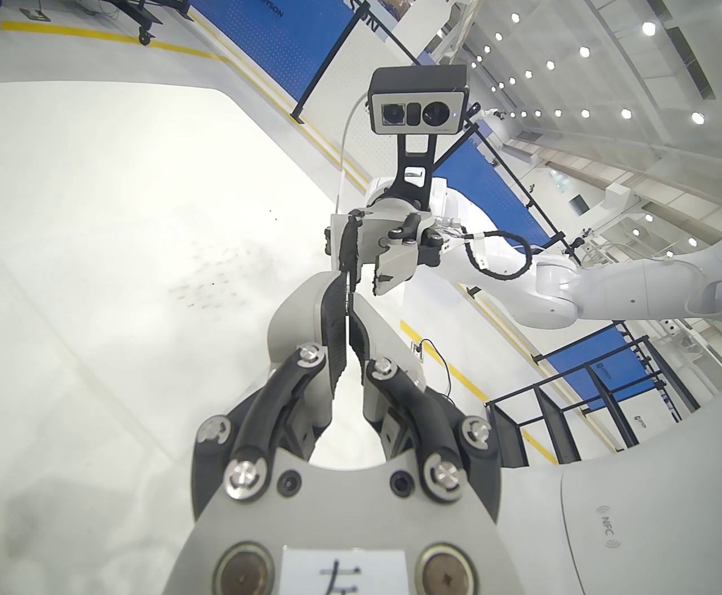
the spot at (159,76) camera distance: 159.1 centimeters
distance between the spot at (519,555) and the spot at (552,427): 189.6 centimeters
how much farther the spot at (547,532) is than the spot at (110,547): 11.0 centimeters
